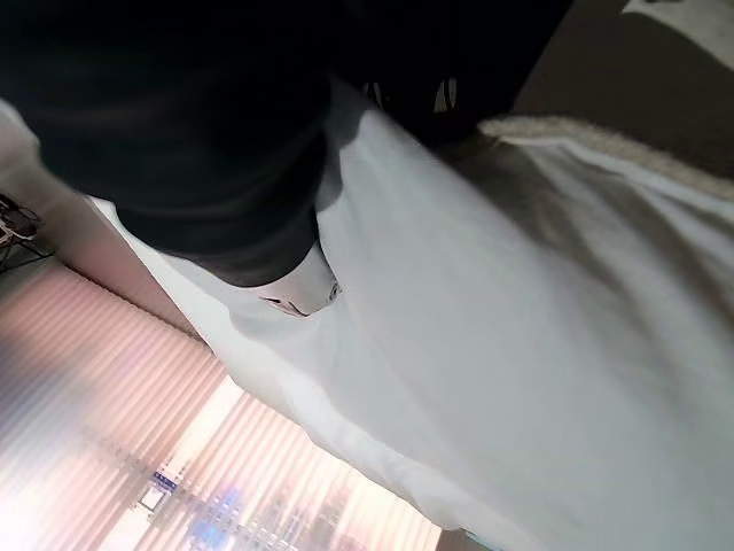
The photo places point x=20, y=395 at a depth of 1.68 m.
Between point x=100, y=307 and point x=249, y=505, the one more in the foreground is point x=249, y=505.
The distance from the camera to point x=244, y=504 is 1.57 m.
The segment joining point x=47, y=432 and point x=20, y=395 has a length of 0.24 m.
